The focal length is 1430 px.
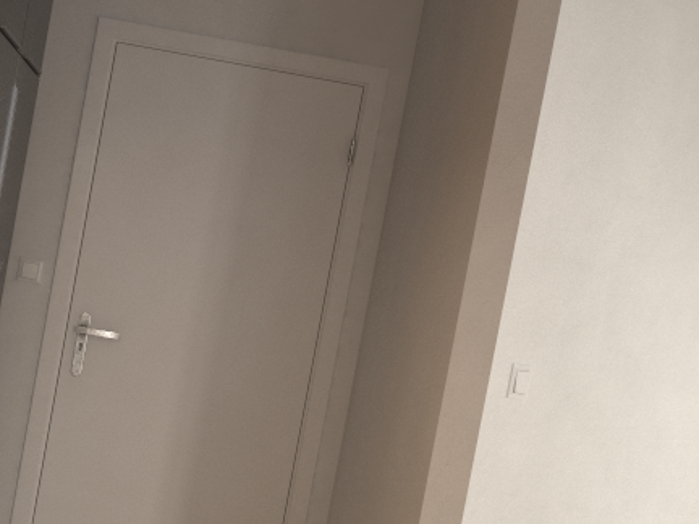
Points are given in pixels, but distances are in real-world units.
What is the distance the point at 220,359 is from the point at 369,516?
0.99 meters

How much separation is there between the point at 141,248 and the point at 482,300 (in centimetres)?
175

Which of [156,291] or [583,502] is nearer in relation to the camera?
[583,502]

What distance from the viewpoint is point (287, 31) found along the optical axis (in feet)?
15.6

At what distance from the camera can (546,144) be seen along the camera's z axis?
10.7 feet

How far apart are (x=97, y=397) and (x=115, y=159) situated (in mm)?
792

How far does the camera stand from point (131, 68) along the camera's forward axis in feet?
15.4

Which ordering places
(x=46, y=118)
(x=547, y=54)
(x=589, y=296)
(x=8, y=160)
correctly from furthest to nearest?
(x=46, y=118) → (x=8, y=160) → (x=589, y=296) → (x=547, y=54)

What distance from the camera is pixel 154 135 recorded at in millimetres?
4719

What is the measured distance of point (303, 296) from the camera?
4785mm

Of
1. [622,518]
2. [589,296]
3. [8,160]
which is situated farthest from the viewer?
[8,160]

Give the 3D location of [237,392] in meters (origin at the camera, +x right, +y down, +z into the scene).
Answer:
(-0.37, 0.43, 4.76)

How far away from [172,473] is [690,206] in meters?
1.90

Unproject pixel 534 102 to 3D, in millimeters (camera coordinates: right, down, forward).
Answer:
(402, -349, 3252)

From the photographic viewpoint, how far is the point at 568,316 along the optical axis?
136 inches

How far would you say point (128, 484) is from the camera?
4.72m

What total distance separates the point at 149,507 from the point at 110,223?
3.13 feet

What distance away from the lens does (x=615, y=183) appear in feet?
11.6

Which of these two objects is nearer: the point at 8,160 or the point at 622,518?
the point at 622,518

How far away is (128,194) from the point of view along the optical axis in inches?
185

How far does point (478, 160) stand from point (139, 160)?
64.3 inches

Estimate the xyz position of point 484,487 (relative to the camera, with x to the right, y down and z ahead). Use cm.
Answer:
(30, 51, 328)

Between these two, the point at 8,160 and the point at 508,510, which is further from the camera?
the point at 8,160
